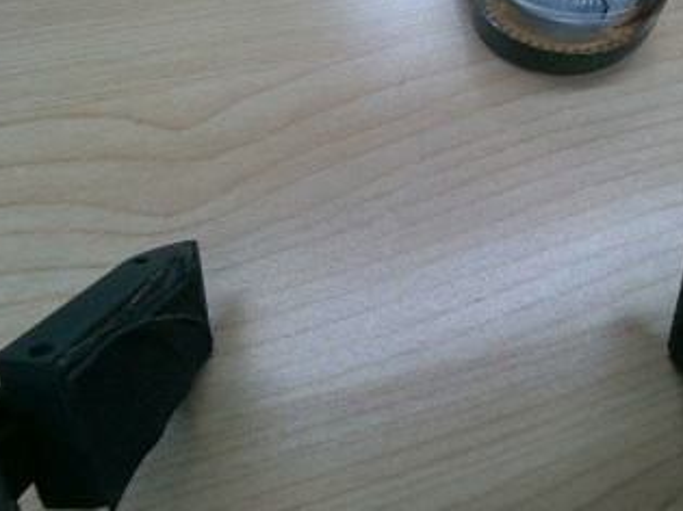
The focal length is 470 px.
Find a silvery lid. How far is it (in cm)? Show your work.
Position in the image: (569, 24)
Edge pixels: (478, 33), (649, 33)
Size in pixels = 649 - 478 = 171 px
Actual size: about 4.5 cm
Distance from the camera = focal length * actual size / size in pixels = 470 * 4.5 / 171 = 12.4 cm
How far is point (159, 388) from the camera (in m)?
0.071
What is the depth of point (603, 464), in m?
0.086
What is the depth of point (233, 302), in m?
0.100
